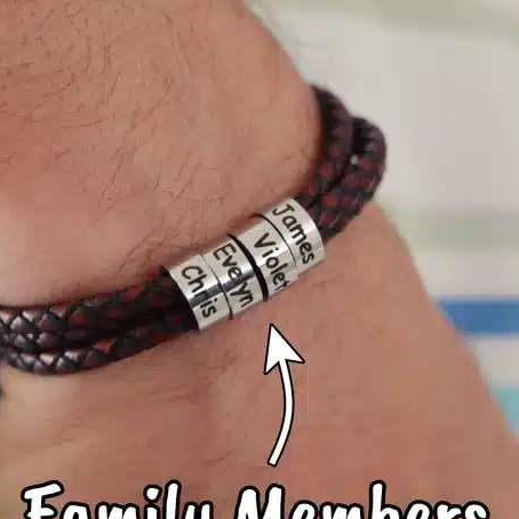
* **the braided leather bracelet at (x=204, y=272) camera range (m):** 0.21
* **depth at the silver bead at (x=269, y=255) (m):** 0.22
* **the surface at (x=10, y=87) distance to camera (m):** 0.21
